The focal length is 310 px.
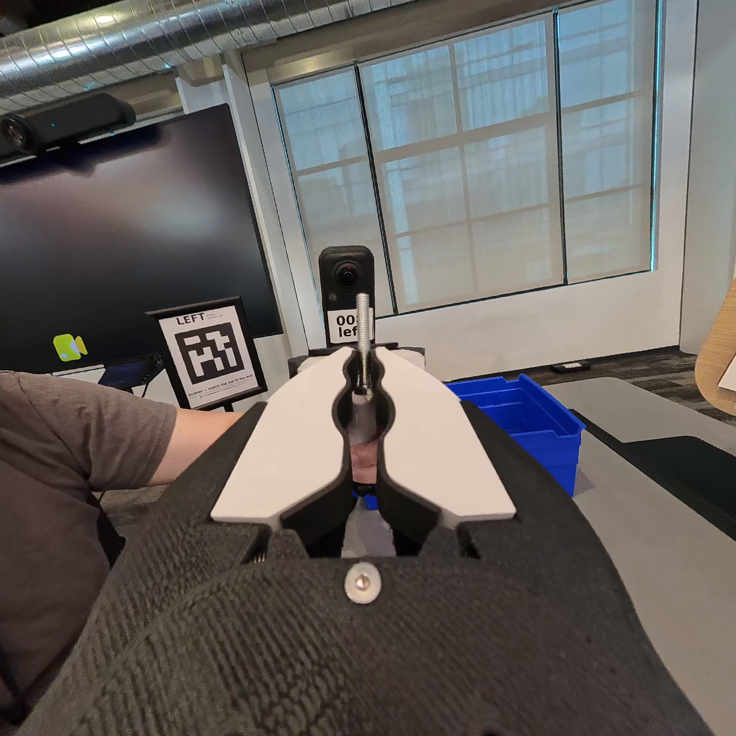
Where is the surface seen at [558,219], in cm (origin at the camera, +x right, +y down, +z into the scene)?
(163.5, -127.9, 265.2)

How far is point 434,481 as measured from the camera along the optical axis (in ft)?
0.234

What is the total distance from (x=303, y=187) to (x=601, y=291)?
276.6 centimetres

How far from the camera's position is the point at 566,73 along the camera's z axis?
2404 millimetres

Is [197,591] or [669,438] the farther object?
[669,438]

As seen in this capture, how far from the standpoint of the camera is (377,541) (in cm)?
37.9

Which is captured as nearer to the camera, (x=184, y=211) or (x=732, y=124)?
(x=184, y=211)

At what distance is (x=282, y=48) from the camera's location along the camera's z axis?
7.777 feet

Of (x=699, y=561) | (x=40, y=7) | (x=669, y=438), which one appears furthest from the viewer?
(x=40, y=7)

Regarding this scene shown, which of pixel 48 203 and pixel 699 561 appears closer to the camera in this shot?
pixel 699 561

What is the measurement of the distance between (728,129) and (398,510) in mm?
3636

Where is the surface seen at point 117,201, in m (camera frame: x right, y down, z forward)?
(-1.091, -0.728, 1.347)

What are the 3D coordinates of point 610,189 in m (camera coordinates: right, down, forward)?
(2.016, -1.489, 2.572)

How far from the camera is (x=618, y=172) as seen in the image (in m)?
2.540

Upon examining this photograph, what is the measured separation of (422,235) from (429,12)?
1.515 m

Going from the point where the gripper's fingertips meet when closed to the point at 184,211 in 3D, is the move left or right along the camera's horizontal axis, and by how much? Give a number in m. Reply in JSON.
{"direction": "left", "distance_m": 0.798}

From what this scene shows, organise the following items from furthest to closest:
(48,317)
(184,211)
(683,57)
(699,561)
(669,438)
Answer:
1. (683,57)
2. (48,317)
3. (184,211)
4. (669,438)
5. (699,561)

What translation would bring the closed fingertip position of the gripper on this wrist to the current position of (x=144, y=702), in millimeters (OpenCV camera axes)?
(-27, 49, -106)

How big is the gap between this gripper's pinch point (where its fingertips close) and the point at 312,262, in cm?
291.5

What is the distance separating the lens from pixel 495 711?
0.038 m

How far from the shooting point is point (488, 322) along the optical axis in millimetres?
2834

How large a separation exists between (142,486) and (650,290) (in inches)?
144.20

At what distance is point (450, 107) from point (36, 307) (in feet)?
10.112

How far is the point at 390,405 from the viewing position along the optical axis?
0.095 meters

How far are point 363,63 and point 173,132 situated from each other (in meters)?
2.036

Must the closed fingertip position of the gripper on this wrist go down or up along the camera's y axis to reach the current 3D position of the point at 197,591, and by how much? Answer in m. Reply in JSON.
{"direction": "down", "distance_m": 0.042}

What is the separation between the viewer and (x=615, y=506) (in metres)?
0.363
